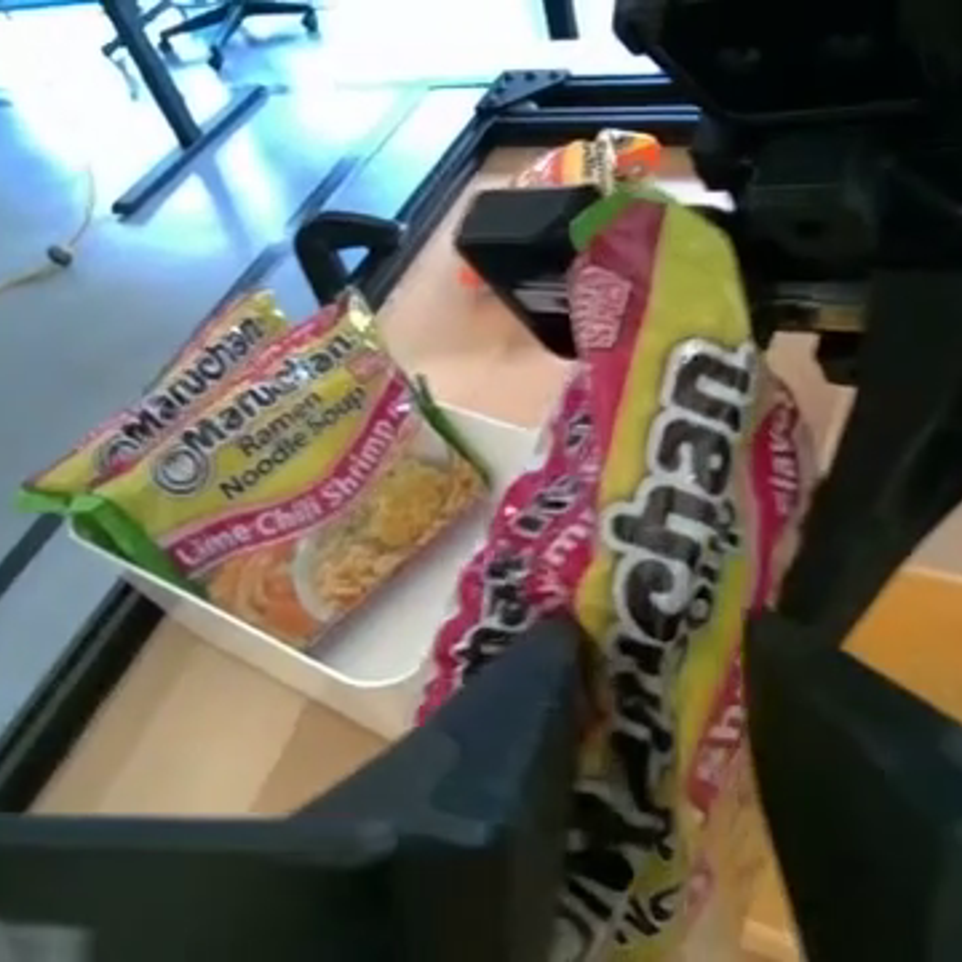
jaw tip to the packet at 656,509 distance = 2 cm
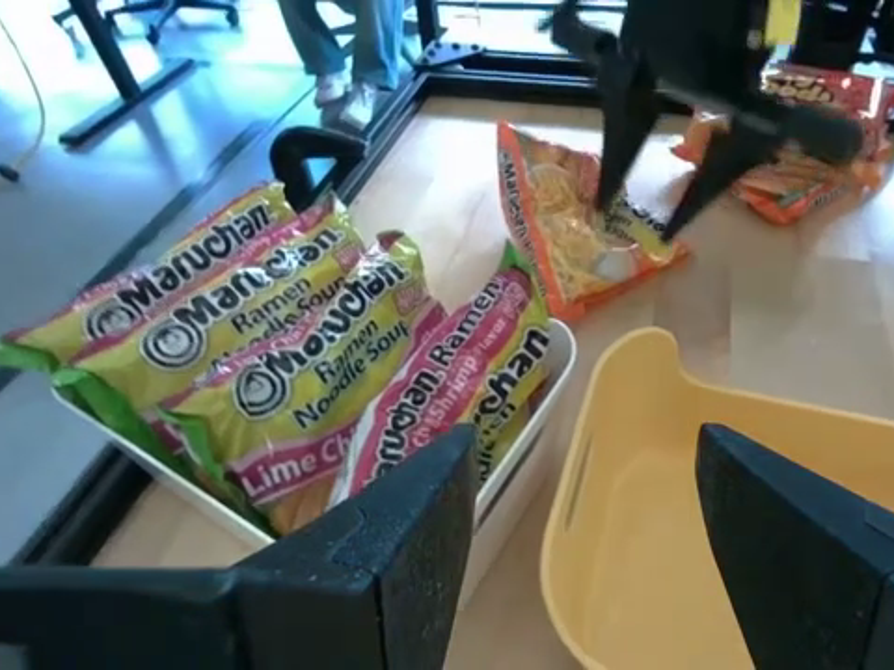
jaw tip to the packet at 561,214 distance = 29 cm
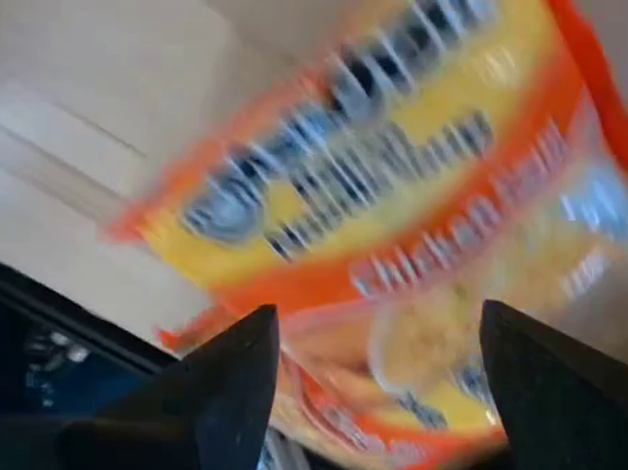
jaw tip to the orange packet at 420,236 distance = 3 cm
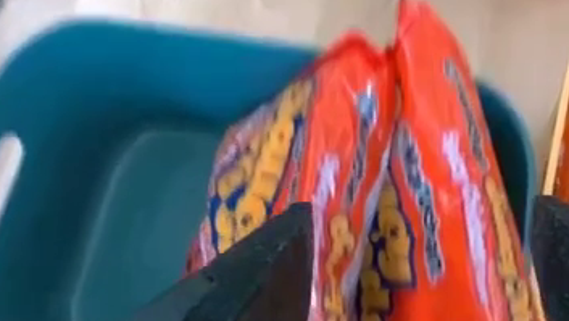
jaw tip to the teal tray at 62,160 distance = 19 cm
